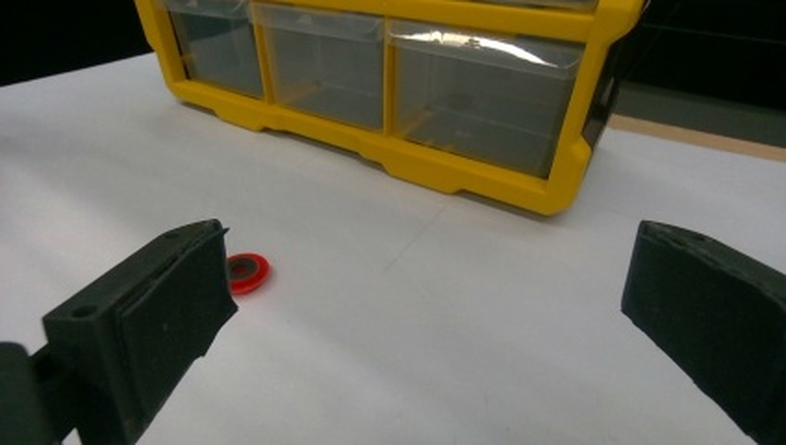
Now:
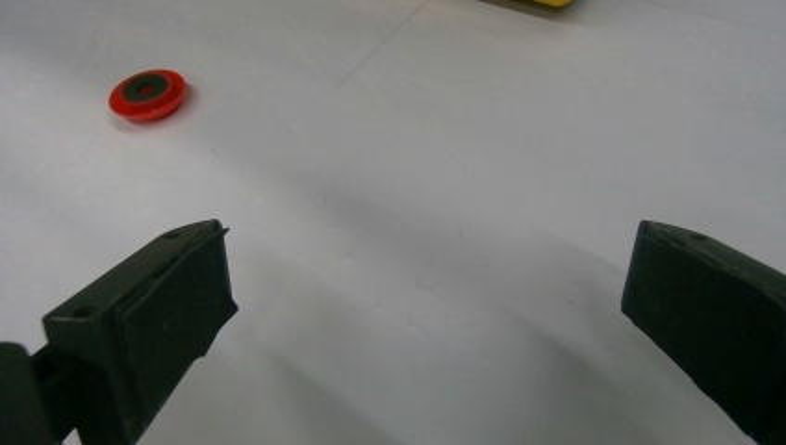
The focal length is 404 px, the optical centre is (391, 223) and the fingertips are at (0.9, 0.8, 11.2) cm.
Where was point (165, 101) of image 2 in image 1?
[254, 280]
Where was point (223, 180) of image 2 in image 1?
[296, 345]
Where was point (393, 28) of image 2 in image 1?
[424, 226]
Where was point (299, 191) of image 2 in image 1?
[355, 356]
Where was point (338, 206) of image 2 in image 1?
[385, 369]
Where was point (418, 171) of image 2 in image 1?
[447, 341]
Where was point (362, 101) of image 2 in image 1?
[402, 283]
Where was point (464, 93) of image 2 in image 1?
[480, 279]
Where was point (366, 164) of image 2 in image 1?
[406, 334]
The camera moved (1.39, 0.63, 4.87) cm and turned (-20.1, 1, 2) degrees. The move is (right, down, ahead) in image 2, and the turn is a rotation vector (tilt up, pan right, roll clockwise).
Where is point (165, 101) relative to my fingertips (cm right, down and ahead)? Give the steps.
In image 1: (254, 280)
Lens distortion: small
Without the rotation = (254, 280) rotated by (20.1, -1, -2) degrees = (244, 142)
Disparity in x = 244 - 165 = 79 px
Pixels from centre = 244 - 391 = -147 px
Depth = (focal length × move right - pixels from centre × move ahead) / disparity = (404 × 1.39 - (-147) × 4.87) / 79 = (561.56 - (-715.89)) / 79 = 1277.45 / 79 = 16.2 cm
Right of the camera = (x - centre x) × depth / focal length = (165 - 391) × 16.2 / 404 = -9.1 cm
Down from the camera = (y - centre y) × depth / focal length = (101 - 223) × 16.2 / 404 = -4.9 cm
From the fingertips = (right, down, depth) - fingertips = (-9.1, -4.9, 16.2) - (0.9, 0.8, 11.2) = (-10.0, -5.7, 5.0) cm
Between the fingers? no
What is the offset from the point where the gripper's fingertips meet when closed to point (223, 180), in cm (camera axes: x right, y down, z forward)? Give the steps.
In image 1: (296, 345)
Lens distortion: small
Without the rotation = (296, 345) rotated by (20.1, -1, -2) degrees = (294, 203)
Disparity in x = 294 - 223 = 71 px
Pixels from centre = 294 - 391 = -97 px
Depth = (focal length × move right - pixels from centre × move ahead) / disparity = (404 × 1.39 - (-97) × 4.87) / 71 = (561.56 - (-472.39)) / 71 = 1033.95 / 71 = 14.6 cm
Right of the camera = (x - centre x) × depth / focal length = (223 - 391) × 14.6 / 404 = -6.1 cm
Down from the camera = (y - centre y) × depth / focal length = (180 - 223) × 14.6 / 404 = -1.6 cm
From the fingertips = (right, down, depth) - fingertips = (-6.1, -1.6, 14.6) - (0.9, 0.8, 11.2) = (-7.0, -2.4, 3.4) cm
Between the fingers? no
